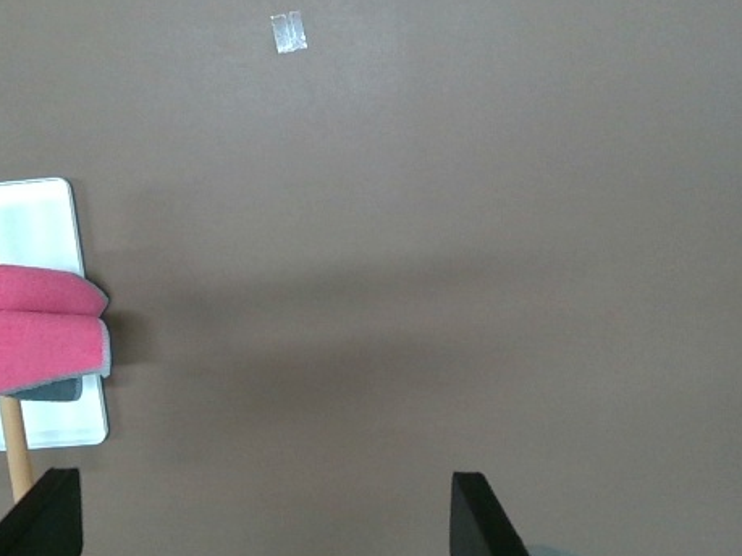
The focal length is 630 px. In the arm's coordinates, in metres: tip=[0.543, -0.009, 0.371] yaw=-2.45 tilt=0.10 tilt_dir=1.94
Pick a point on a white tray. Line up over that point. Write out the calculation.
White tray: pixel (33, 215)
Where the gripper would land: (311, 237)
Offset right in the picture ≈ -0.237 m
Offset up in the picture ≈ 0.023 m
Picture right, in the arm's axes = (cos(yaw), sin(yaw)) = (cos(-2.45), sin(-2.45)) = (-0.770, -0.638)
Picture up, in the arm's axes = (-sin(yaw), cos(yaw)) = (0.638, -0.770)
Move = offset right × picture right + offset up × picture up = -0.237 × (-0.770, -0.638) + 0.023 × (0.638, -0.770) = (0.197, 0.133) m
Target = tip + move = (0.543, -0.009) + (0.197, 0.133) = (0.740, 0.124) m
Distance to move = √(0.197² + 0.133²) = 0.238 m
Lined up before the move (within 0.02 m)? 0.238 ≥ 0.02, so no
